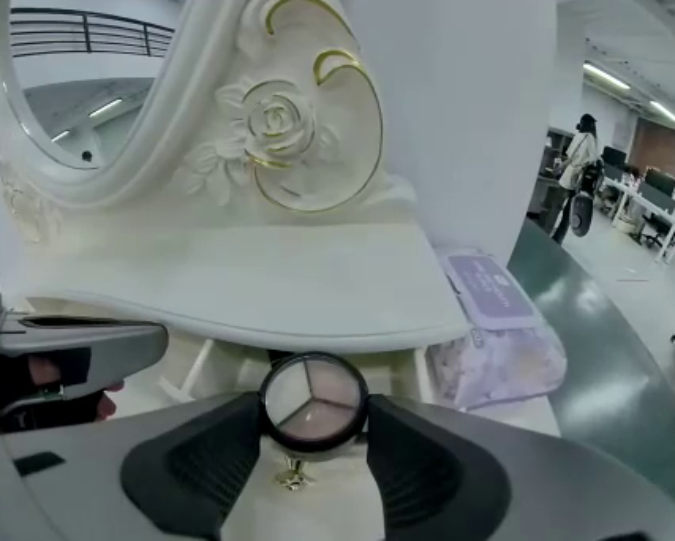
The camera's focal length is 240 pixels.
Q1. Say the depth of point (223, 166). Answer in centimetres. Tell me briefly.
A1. The range from the camera to point (223, 166) is 19.8 cm.

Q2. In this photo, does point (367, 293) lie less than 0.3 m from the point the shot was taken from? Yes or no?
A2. Yes

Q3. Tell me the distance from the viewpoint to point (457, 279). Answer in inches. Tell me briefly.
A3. Point (457, 279) sits 7.8 in from the camera.

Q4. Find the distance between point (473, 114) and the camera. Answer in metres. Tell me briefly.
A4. The z-distance from the camera to point (473, 114) is 0.190 m.

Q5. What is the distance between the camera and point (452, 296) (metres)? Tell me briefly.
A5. Point (452, 296) lies at roughly 0.149 m from the camera.

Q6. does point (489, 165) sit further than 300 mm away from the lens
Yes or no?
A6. No

